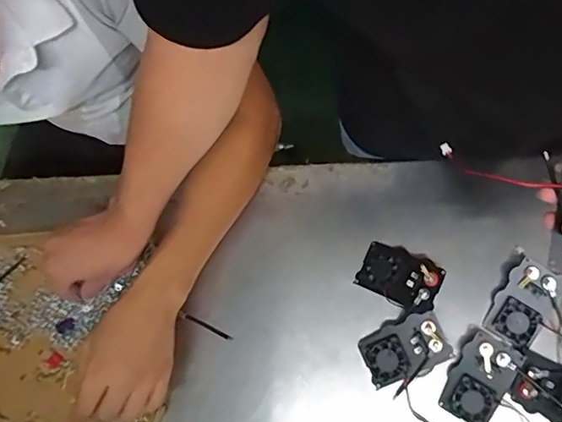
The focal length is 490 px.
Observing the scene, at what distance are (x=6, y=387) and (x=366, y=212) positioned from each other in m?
0.440

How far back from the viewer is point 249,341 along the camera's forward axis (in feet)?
1.832

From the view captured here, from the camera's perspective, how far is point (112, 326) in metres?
0.505

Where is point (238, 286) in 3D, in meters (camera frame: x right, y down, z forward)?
(-0.045, 0.086, 0.580)

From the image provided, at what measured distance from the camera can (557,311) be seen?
0.494 m

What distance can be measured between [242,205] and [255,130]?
0.283 ft

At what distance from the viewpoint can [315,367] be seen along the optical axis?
0.541 meters

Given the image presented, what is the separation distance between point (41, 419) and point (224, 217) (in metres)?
0.288

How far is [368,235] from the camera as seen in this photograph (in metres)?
0.567

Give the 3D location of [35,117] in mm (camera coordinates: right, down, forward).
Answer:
(-275, -107, 605)

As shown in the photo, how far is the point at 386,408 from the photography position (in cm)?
51.8

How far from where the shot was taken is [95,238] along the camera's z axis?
1.674ft

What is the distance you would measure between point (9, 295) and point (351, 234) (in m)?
0.398

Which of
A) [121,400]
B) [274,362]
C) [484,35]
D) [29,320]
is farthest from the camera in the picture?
[29,320]

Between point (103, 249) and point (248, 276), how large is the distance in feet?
0.512

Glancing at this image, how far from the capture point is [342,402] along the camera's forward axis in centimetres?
52.6

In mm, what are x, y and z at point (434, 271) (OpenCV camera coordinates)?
(168, 66, 519)

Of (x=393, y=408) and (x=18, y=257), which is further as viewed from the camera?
(x=18, y=257)

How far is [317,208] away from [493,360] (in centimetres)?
25.4

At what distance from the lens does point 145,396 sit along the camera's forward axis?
0.503 metres

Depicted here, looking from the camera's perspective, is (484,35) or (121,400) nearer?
(484,35)

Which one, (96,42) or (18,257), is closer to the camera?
(96,42)

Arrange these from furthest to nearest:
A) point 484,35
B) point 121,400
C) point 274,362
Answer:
point 274,362 → point 121,400 → point 484,35
